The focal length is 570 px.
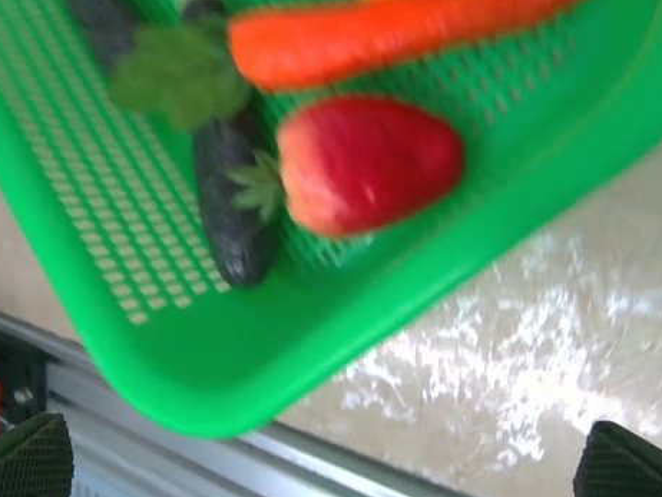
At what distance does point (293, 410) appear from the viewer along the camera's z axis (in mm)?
308

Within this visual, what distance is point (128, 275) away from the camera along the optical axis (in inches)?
9.90

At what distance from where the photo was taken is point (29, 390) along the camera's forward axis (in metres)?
0.429

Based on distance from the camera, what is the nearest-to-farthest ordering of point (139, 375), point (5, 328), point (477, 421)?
point (139, 375) < point (477, 421) < point (5, 328)

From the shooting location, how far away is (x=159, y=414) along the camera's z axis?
0.216 metres

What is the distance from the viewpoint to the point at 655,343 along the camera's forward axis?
21.5 centimetres

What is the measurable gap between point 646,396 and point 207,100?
220mm

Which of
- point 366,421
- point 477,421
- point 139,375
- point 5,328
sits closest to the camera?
point 139,375

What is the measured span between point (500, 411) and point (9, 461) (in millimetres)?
214

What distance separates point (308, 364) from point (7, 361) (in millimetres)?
364

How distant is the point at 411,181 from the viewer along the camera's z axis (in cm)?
22.2

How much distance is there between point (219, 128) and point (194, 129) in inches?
0.65

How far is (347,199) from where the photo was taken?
220mm

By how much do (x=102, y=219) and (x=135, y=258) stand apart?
24 mm

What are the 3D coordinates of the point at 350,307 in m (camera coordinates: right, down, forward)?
(0.006, 0.018, 0.171)

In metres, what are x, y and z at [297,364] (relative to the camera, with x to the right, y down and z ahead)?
(-0.011, 0.038, 0.183)

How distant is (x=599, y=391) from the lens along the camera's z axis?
0.744 ft

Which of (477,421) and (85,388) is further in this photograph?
(85,388)

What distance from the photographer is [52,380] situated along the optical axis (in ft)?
1.394

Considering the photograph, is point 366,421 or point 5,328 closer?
point 366,421

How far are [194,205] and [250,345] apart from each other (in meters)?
0.097

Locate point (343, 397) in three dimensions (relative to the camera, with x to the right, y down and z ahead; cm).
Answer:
(0.6, 7.7, 29.0)
